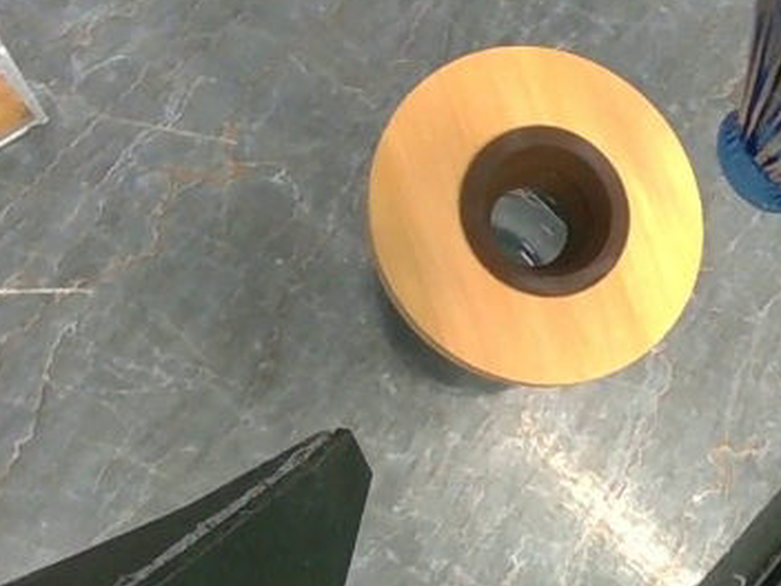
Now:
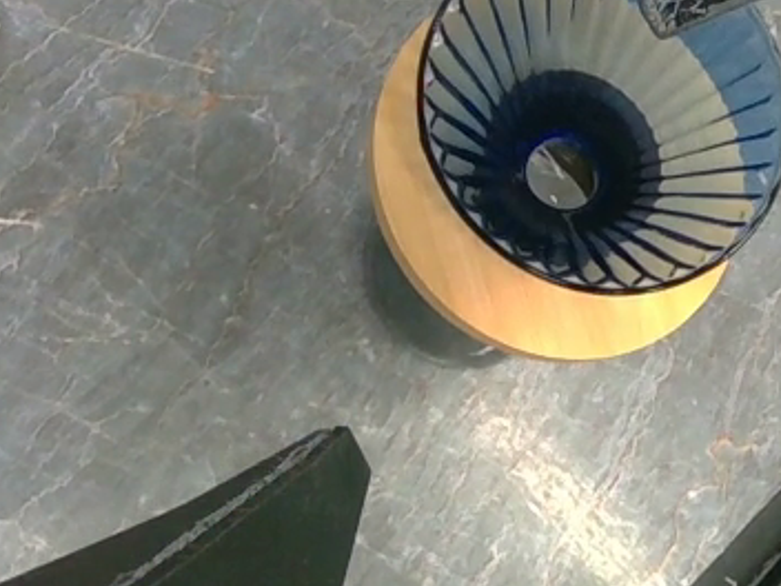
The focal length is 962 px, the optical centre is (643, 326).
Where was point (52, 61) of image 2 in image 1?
[95, 145]
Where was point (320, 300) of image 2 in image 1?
[343, 341]
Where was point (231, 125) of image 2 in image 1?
[255, 189]
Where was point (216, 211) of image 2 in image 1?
[246, 268]
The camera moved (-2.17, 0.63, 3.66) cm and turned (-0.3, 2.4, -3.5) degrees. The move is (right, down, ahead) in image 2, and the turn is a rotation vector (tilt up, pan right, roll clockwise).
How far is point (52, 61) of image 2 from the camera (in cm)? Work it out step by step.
Same point in image 1: (95, 145)
Lens distortion: small
Corrected for the turn = (95, 145) rotated by (0.3, -2.4, 3.5) degrees = (52, 100)
Disparity in y = 100 - 61 = 39 px
Pixels from centre = 100 - 326 = -226 px
Depth = (focal length * move down - pixels from centre * move ahead) / disparity = (962 * 0.63 - (-226) * 3.66) / 39 = (606.06 - (-827.16)) / 39 = 1433.22 / 39 = 36.7 cm
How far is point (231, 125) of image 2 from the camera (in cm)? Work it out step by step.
Same point in image 1: (255, 189)
Lens distortion: small
Corrected for the turn = (255, 189) rotated by (0.3, -2.4, 3.5) degrees = (216, 156)
Disparity in y = 156 - 125 = 31 px
Pixels from centre = 156 - 326 = -170 px
Depth = (focal length * move down - pixels from centre * move ahead) / disparity = (962 * 0.63 - (-170) * 3.66) / 31 = (606.06 - (-622.2)) / 31 = 1228.26 / 31 = 39.6 cm
